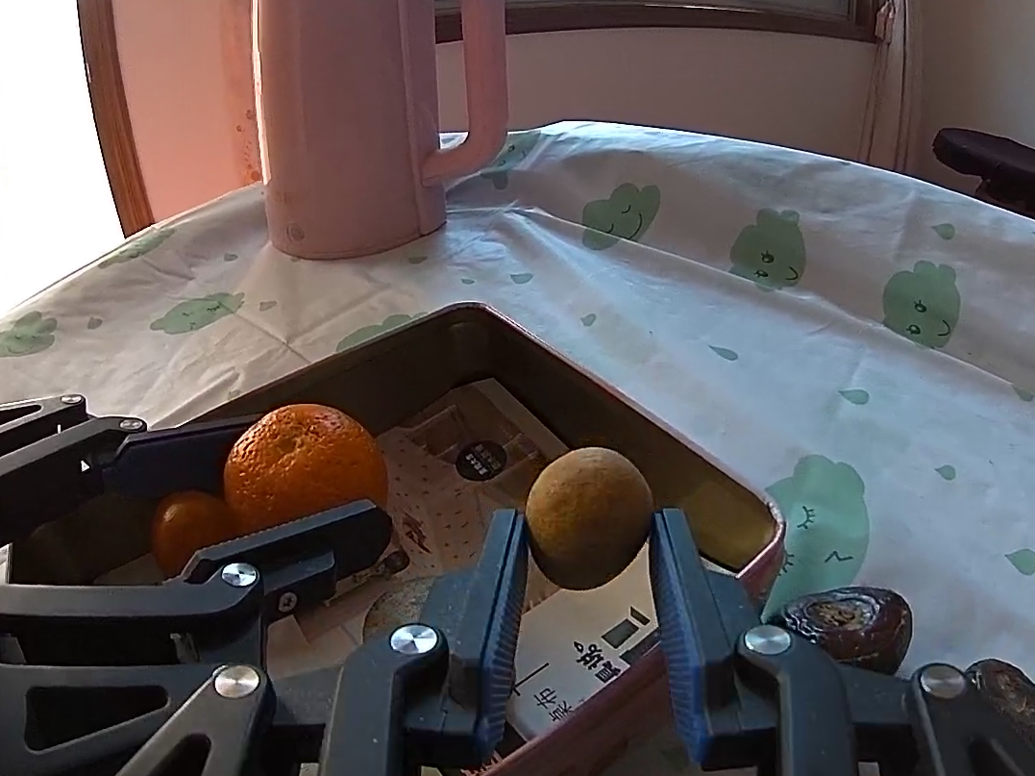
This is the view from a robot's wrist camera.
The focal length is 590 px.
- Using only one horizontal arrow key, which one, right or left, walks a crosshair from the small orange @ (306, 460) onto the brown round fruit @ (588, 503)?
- Right
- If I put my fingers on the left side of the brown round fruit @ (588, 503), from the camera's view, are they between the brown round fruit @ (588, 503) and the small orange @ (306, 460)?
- Yes
